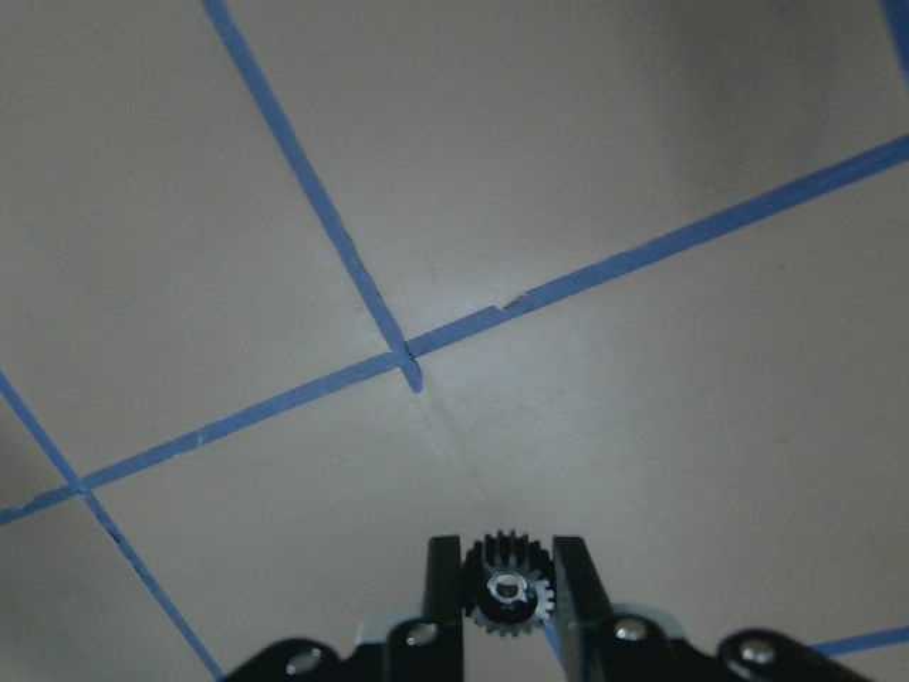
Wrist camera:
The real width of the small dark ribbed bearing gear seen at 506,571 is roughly 2 cm.
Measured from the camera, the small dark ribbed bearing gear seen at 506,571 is 14 cm away.
